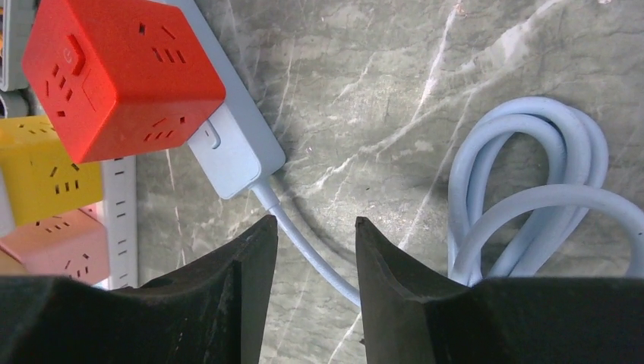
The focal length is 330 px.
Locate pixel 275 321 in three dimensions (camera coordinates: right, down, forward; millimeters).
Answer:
(-40, 108, 252)

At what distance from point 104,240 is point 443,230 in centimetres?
28.2

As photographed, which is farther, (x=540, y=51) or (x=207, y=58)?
(x=207, y=58)

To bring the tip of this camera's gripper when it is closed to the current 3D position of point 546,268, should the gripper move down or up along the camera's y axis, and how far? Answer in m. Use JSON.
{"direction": "down", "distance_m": 0.022}

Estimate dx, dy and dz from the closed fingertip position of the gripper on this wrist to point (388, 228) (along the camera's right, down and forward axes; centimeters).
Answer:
(3.9, 0.8, 3.4)

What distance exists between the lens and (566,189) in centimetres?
10.7

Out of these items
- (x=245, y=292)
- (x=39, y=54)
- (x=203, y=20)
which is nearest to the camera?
(x=245, y=292)

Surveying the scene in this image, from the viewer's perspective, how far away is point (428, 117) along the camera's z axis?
157 mm

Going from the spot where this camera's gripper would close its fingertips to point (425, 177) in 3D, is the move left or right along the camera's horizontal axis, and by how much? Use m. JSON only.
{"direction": "right", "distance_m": 0.055}

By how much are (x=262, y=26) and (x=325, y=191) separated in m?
0.10

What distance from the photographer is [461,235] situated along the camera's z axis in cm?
14.4

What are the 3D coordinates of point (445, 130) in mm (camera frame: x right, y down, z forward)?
(55, -24, 155)

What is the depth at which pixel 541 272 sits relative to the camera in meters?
0.15

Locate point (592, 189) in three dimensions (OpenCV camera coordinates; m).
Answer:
(0.086, 0.003, 0.106)

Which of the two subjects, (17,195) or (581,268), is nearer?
(581,268)

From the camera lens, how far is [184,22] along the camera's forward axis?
6.75 inches

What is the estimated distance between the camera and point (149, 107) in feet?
0.47

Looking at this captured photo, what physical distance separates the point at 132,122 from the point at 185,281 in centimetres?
10.5

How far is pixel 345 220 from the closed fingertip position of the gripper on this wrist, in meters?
0.05

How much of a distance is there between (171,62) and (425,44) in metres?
0.12

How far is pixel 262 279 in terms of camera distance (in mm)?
111

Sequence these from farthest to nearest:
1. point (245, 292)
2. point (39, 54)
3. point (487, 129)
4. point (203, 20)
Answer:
1. point (203, 20)
2. point (39, 54)
3. point (487, 129)
4. point (245, 292)

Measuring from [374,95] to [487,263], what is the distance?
10.1 cm

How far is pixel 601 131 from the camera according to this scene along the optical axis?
0.394 ft

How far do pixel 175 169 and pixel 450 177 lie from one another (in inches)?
8.36

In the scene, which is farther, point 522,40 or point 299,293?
point 299,293

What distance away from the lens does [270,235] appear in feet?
0.41
